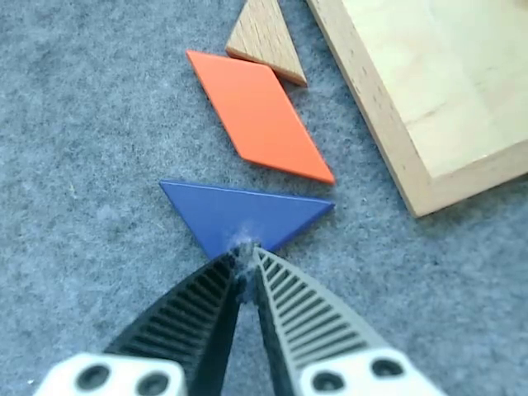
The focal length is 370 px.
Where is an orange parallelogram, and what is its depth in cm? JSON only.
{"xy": [262, 124], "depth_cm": 13.5}
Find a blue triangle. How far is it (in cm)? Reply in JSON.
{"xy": [224, 218], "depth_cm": 13.4}
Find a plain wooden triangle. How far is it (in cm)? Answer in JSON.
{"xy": [261, 39], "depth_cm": 13.8}
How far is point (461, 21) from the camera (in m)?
0.130
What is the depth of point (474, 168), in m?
0.120
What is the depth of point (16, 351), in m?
0.157
